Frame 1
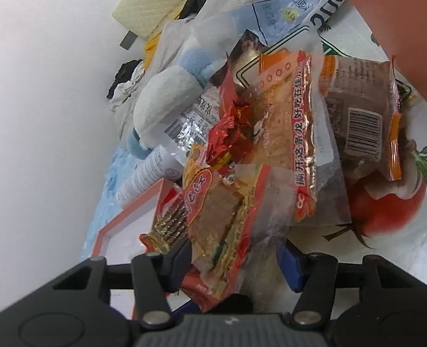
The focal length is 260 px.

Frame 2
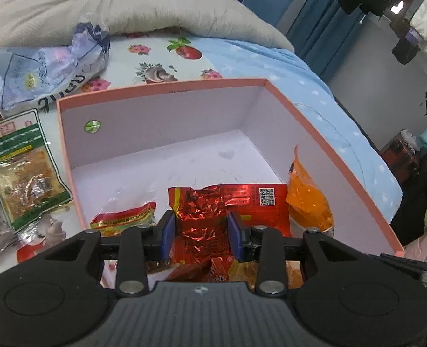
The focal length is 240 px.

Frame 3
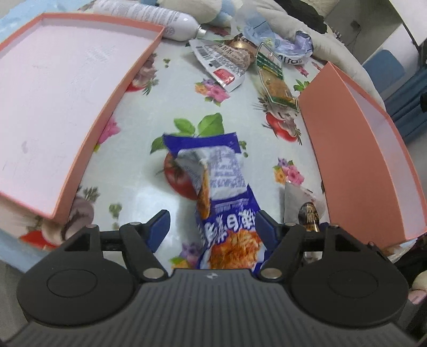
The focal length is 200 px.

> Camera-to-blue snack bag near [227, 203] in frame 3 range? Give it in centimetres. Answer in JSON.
{"answer_cm": 19.4}
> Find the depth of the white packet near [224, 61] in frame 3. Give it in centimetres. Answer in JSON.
{"answer_cm": 32.3}
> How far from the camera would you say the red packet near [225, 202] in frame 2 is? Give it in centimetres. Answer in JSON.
{"answer_cm": 17.1}
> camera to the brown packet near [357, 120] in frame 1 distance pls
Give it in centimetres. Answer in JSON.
{"answer_cm": 13.9}
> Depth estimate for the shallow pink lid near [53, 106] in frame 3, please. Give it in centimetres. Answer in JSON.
{"answer_cm": 17.8}
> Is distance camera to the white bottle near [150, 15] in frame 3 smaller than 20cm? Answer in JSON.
{"answer": false}
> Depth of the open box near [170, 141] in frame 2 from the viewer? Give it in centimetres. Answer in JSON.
{"answer_cm": 35.4}
